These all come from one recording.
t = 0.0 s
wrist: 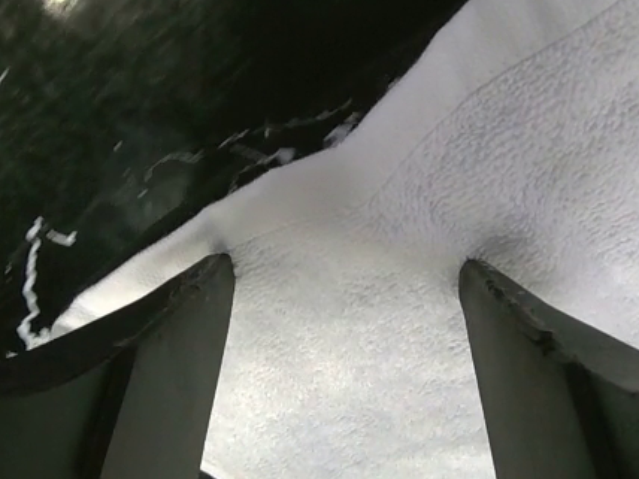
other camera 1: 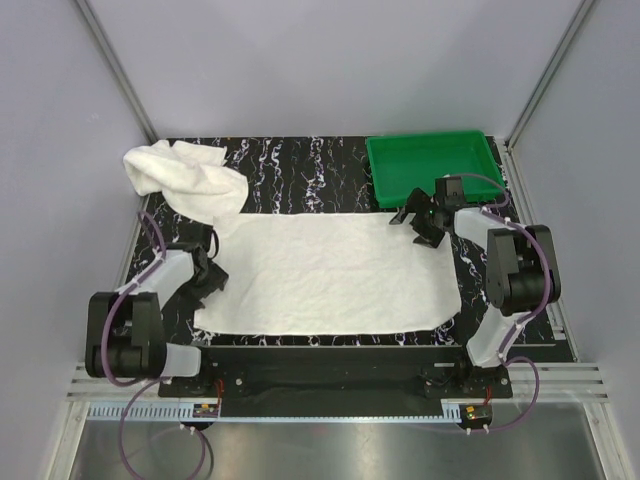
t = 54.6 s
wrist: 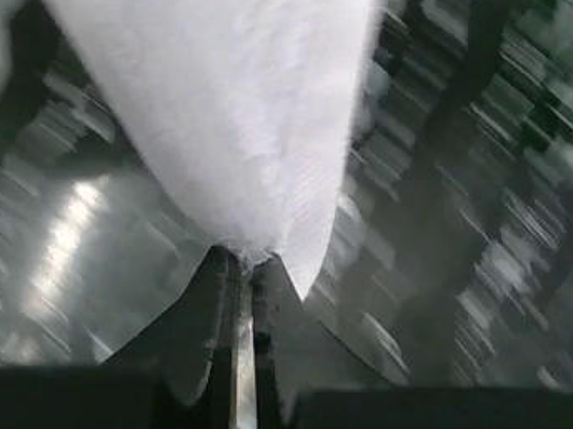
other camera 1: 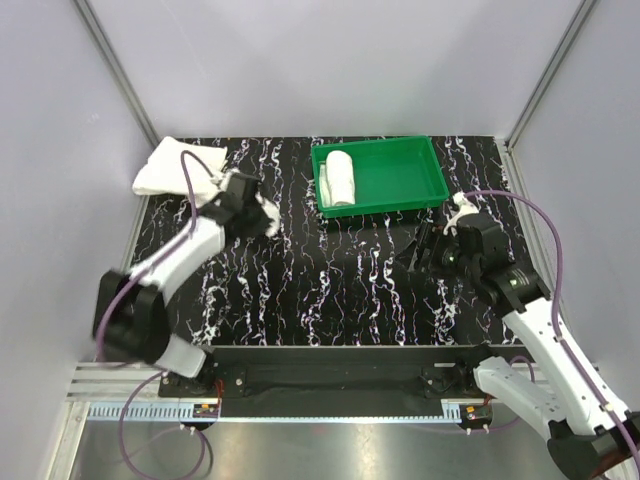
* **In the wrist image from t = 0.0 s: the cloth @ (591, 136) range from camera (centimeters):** 12
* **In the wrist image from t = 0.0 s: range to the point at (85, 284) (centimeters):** 16
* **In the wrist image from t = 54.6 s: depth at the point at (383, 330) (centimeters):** 29
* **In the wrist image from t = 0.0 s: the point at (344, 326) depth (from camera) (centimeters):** 16
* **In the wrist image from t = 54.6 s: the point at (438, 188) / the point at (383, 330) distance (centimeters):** 7
